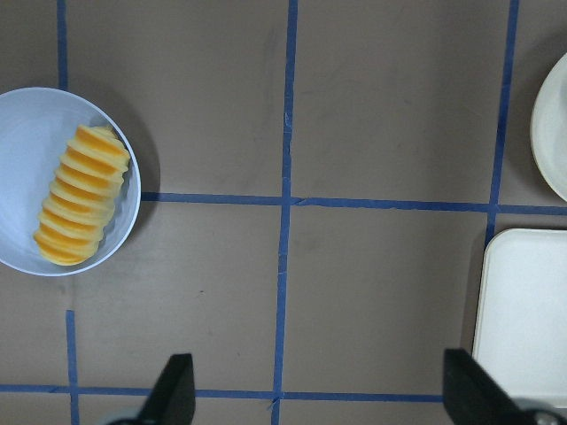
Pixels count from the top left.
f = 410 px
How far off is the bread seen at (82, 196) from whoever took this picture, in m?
0.420m
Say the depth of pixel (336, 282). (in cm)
48.2cm
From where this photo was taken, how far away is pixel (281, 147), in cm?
45.6cm
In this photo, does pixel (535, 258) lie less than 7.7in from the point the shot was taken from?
no
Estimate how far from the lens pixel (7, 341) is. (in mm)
487mm
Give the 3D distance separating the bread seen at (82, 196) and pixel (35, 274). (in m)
0.135m
